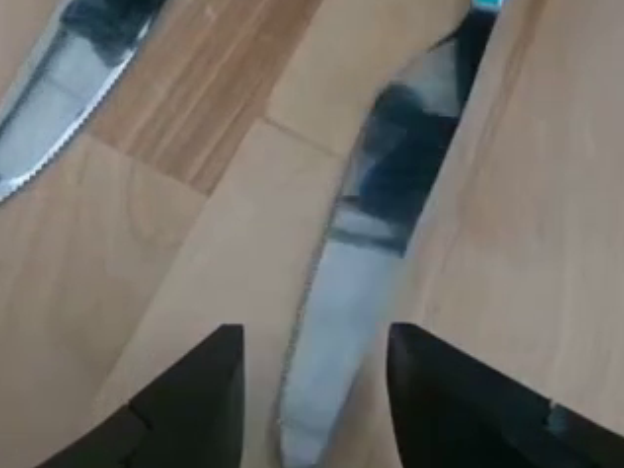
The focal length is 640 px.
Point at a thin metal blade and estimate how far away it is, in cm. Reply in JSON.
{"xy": [87, 46], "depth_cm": 12.8}
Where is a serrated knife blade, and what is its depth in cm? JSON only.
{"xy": [417, 109], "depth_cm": 13.5}
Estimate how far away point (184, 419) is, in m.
0.07
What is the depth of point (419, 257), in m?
0.12
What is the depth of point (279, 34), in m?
0.14
